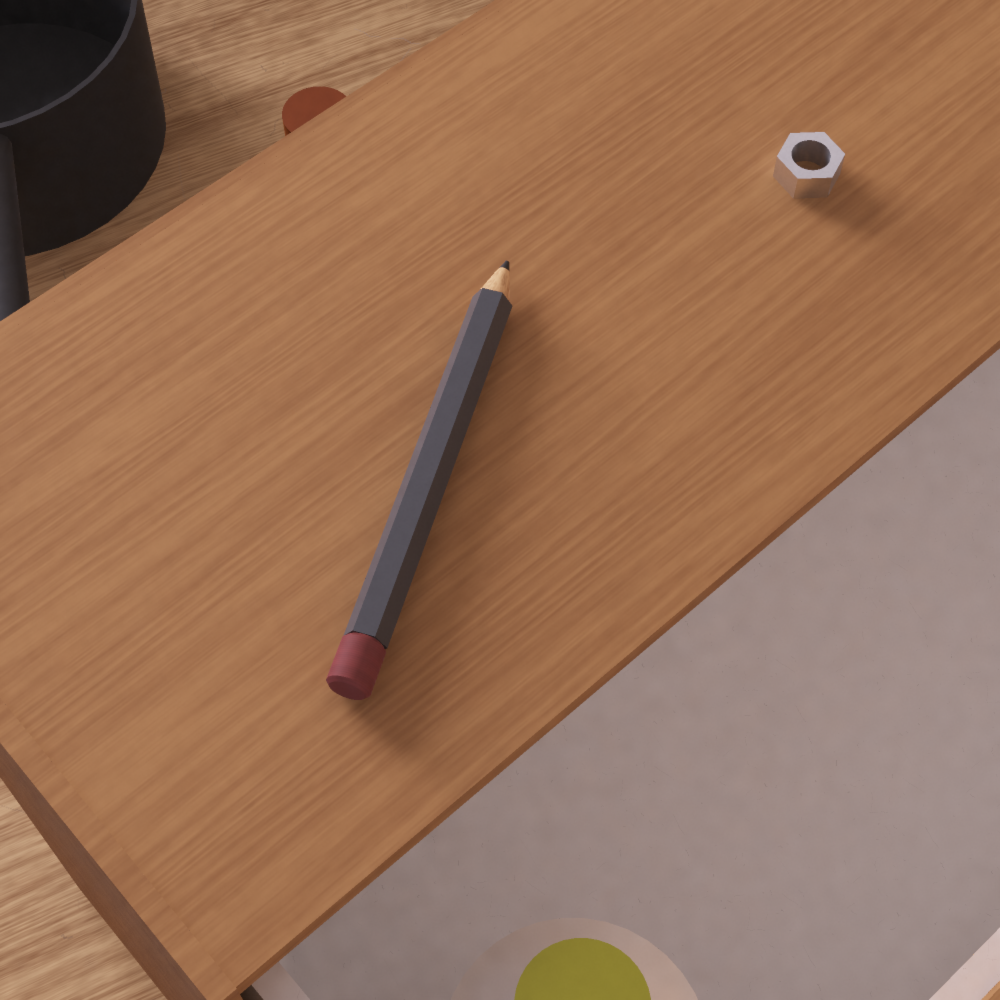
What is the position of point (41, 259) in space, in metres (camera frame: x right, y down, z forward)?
(-0.235, -0.123, 0.881)

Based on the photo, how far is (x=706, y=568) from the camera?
41.1 centimetres

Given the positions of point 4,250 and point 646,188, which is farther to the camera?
point 4,250

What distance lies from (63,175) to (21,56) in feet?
0.460

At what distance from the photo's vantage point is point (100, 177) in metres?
0.865

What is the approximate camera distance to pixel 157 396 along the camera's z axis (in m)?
0.436

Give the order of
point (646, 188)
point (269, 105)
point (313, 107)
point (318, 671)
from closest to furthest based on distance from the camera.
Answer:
point (318, 671) < point (646, 188) < point (313, 107) < point (269, 105)

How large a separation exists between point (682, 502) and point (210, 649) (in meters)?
0.119

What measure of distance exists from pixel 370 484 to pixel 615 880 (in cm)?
18.3

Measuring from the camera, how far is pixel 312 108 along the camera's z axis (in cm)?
72.7

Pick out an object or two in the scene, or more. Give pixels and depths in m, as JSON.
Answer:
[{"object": "nut", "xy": [810, 152], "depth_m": 0.471}]

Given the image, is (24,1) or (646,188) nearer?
(646,188)

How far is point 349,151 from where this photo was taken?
1.563 feet

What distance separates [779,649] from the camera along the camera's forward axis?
579 millimetres

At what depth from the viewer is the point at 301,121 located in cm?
72.4

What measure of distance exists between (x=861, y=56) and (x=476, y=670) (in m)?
0.221

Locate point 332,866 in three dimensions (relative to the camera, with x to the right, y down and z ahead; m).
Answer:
(-0.036, 0.080, 0.375)

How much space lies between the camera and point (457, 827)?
549mm
